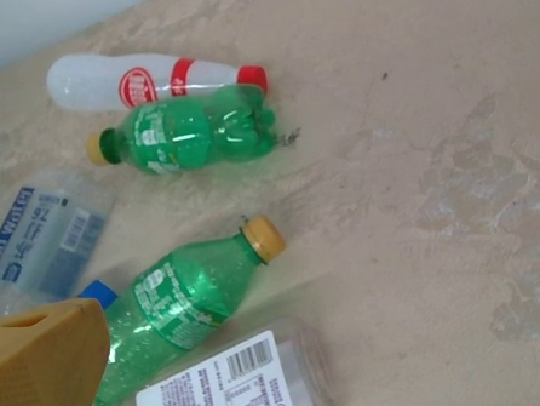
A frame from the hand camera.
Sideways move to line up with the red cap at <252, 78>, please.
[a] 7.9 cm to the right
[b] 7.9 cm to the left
[b]
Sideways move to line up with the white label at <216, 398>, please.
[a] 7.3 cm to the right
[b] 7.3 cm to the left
[b]
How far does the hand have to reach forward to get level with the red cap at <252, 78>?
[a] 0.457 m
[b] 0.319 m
[b]
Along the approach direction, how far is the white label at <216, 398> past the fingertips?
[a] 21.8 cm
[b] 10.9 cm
[b]
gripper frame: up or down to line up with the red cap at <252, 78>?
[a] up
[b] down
[b]
